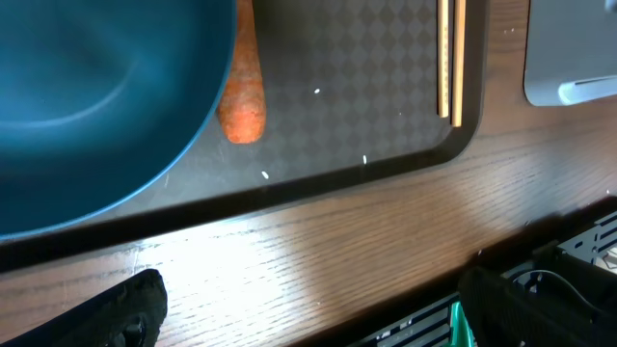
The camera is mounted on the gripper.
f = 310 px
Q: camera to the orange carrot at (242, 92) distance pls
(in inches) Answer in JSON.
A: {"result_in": 7}
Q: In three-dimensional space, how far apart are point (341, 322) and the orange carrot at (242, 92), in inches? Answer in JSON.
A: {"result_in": 9}
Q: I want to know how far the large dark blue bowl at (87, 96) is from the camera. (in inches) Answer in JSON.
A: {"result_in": 7}
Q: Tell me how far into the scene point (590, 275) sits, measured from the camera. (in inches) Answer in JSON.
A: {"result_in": 13}
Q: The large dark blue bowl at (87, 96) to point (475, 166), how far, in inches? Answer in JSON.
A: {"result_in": 13}
